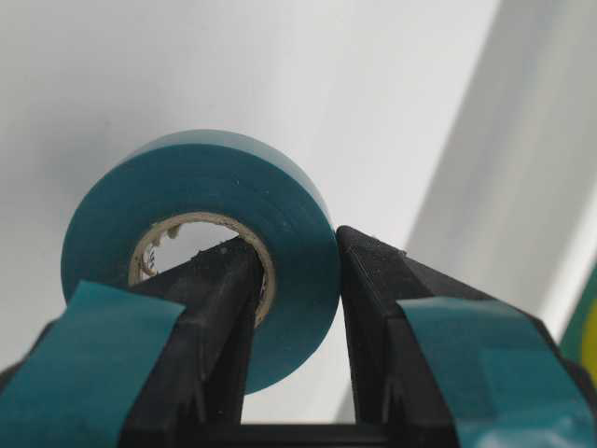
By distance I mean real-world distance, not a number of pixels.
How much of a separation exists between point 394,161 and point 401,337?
11.5cm

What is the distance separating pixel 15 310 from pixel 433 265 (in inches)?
5.69

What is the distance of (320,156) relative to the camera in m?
0.196

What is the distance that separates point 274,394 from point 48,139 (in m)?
0.117

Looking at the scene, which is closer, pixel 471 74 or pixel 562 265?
pixel 562 265

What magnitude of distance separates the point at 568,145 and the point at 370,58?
2.58 inches

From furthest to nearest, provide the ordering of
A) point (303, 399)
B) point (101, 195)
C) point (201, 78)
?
1. point (303, 399)
2. point (201, 78)
3. point (101, 195)

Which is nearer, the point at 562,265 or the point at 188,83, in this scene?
the point at 562,265

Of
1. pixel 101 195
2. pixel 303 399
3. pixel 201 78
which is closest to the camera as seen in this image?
pixel 101 195

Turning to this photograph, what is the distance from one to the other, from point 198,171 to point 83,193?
85mm

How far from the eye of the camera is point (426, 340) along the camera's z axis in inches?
3.34

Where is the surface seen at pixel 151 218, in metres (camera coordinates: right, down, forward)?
(-0.030, 0.000, 0.131)

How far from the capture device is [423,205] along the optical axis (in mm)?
201

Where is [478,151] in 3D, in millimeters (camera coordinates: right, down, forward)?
(63, -23, 197)

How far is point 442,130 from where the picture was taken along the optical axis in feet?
0.641

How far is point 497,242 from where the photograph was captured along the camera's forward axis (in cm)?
19.1

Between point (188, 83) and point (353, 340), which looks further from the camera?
point (188, 83)

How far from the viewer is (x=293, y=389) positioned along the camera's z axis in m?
0.213

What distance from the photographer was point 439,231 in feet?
0.665

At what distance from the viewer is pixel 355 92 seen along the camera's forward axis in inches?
7.55

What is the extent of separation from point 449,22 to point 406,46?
0.015 m

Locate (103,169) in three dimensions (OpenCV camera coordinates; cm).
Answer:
(-6.1, -1.7, 19.6)

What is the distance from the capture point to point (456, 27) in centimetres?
18.9
